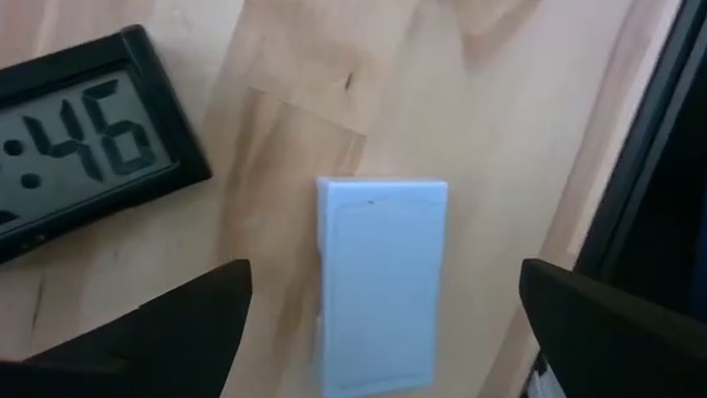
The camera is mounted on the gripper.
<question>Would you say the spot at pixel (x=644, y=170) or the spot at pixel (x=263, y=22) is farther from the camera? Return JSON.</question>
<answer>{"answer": "spot at pixel (x=644, y=170)"}</answer>
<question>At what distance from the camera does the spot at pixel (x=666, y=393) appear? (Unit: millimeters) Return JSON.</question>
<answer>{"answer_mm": 64}</answer>
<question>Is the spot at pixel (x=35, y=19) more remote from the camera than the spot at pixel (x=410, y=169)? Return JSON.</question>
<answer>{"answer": false}</answer>
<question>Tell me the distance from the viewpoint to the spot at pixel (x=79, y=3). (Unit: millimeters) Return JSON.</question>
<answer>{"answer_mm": 85}</answer>
